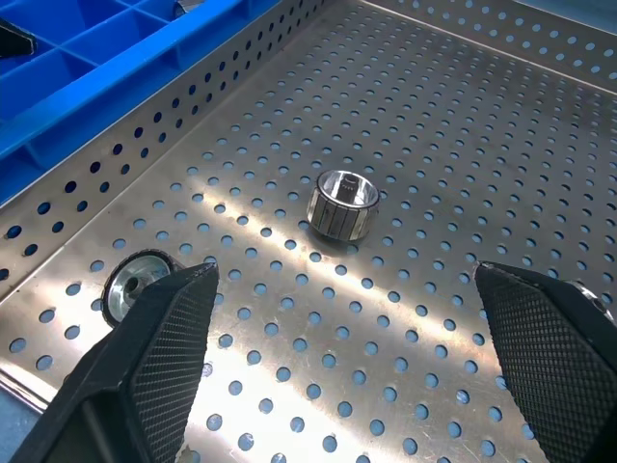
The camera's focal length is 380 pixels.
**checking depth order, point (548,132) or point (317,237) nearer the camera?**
point (317,237)

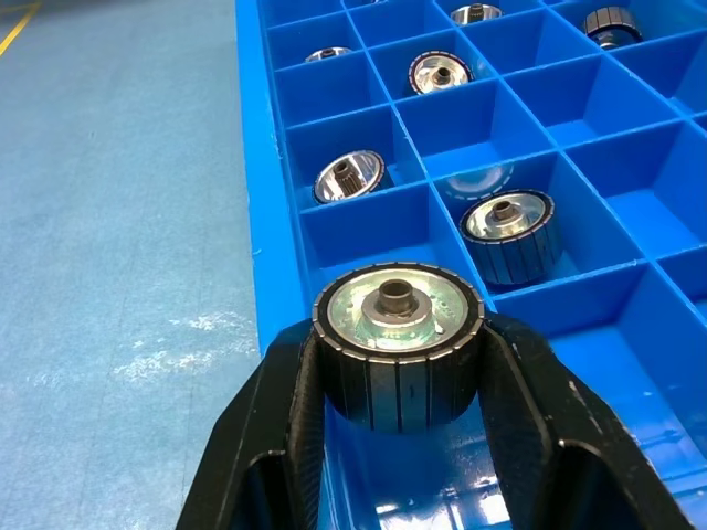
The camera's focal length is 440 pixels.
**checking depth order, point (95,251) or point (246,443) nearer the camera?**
point (246,443)

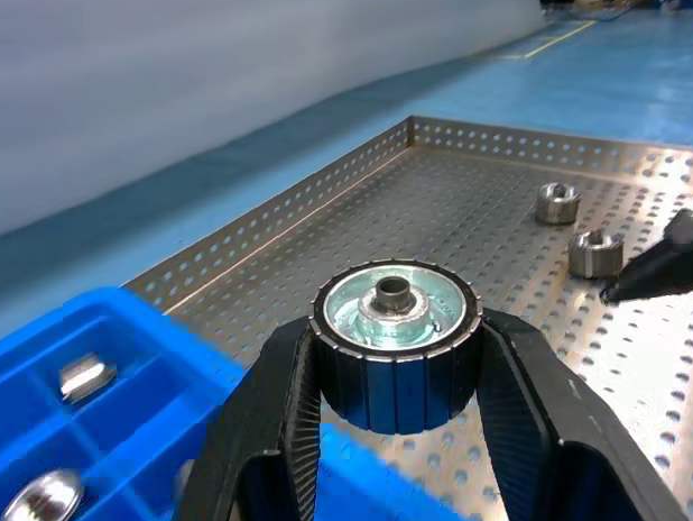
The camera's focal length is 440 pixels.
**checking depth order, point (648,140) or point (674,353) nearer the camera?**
point (674,353)

